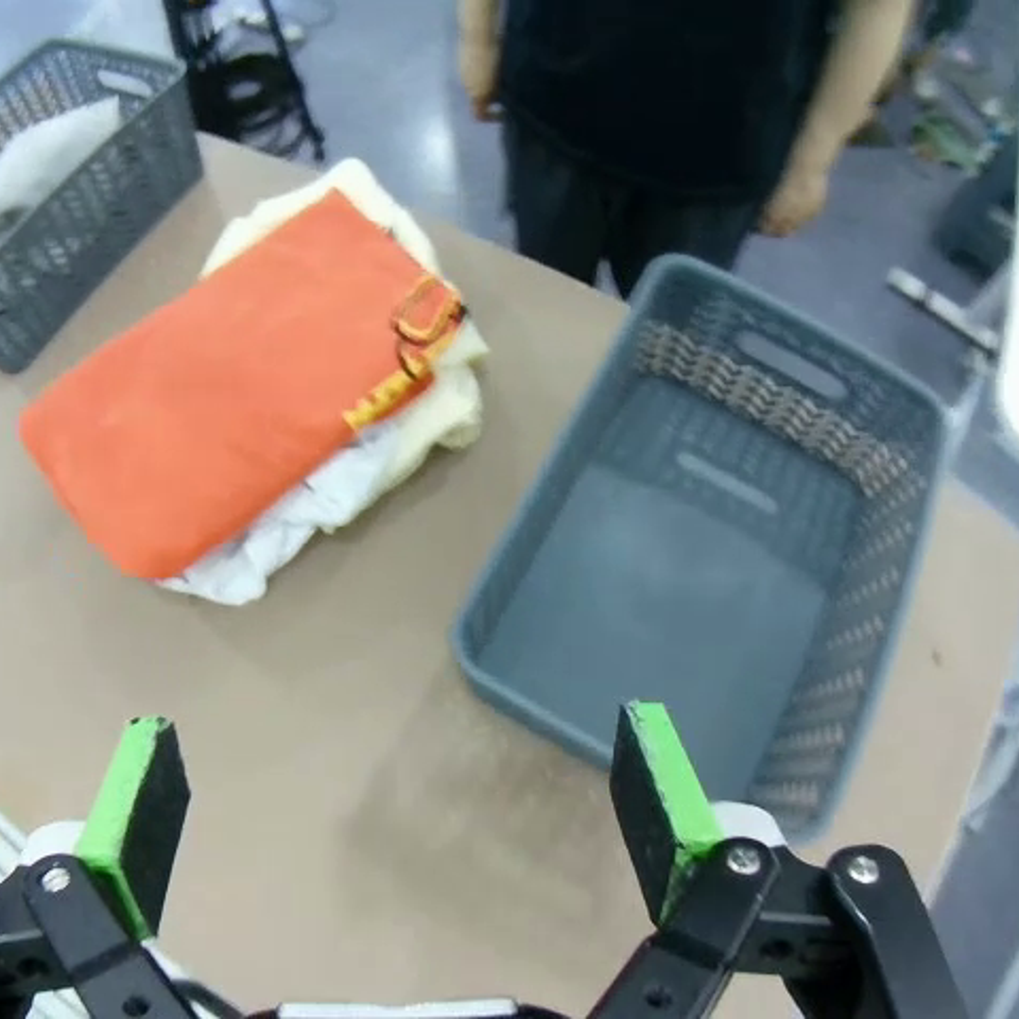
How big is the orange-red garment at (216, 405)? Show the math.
True size ~ 27.3 cm
Edge pixels: (71, 513), (413, 261)
Apparent size = sqrt((413 - 71)**2 + (513 - 261)**2) = 425 px
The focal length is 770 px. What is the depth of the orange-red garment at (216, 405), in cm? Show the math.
Distance = focal length * true size / apparent size = 770 * 27.3 / 425 = 49.5 cm
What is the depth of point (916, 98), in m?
2.01
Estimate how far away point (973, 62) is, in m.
2.14
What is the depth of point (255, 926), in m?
0.45
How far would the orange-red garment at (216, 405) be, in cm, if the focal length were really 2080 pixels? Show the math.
Distance = focal length * true size / apparent size = 2080 * 27.3 / 425 = 133.6 cm
